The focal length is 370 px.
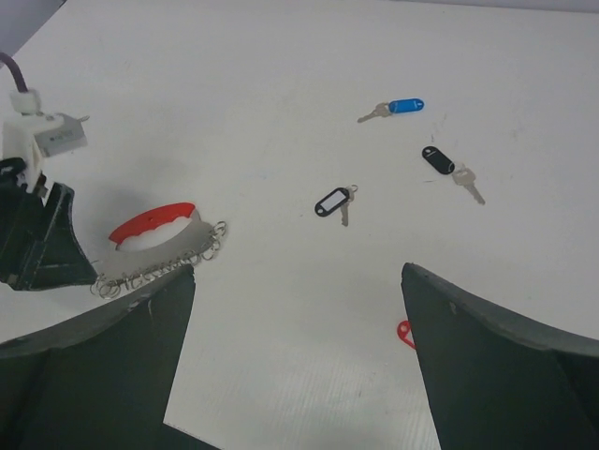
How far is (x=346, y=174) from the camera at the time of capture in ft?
1.53

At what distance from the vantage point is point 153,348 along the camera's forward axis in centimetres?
10.7

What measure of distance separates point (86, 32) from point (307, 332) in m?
0.73

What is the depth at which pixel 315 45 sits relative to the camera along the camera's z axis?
0.59 meters

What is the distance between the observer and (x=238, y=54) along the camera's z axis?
0.61 metres

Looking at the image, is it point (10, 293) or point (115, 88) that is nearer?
point (10, 293)

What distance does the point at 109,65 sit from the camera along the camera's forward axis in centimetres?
64.7

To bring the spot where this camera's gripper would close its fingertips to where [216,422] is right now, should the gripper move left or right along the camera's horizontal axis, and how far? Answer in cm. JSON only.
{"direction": "left", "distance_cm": 8.1}

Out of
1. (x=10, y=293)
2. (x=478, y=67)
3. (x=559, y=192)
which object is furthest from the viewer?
(x=478, y=67)

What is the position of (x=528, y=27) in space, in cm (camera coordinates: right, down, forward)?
(33.9, -30.1, 53.8)

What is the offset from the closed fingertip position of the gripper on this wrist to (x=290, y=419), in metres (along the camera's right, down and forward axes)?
(-0.008, 0.163, 0.197)

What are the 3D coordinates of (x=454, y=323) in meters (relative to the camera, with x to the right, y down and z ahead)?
(0.042, 0.026, 0.100)

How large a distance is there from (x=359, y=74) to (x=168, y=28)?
38.3 centimetres

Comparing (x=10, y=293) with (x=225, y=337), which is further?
(x=10, y=293)

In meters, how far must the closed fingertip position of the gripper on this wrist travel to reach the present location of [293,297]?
0.26

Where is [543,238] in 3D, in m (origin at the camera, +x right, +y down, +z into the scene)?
(0.262, 0.009, 0.391)

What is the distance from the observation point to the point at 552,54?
1.664 ft

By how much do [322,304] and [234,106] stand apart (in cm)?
33.4

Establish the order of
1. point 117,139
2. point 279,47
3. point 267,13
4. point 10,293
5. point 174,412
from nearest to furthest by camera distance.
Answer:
1. point 174,412
2. point 10,293
3. point 117,139
4. point 279,47
5. point 267,13

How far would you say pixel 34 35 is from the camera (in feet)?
2.64

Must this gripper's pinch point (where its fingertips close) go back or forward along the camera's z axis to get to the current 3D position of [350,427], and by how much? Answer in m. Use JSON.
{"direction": "forward", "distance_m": 0.187}

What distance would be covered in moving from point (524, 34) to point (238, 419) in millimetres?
640

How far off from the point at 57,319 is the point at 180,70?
42.3cm

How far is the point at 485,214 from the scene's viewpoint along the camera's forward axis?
413mm

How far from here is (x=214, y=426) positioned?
35.3cm

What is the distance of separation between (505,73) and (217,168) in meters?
0.42

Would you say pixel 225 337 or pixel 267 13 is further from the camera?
pixel 267 13
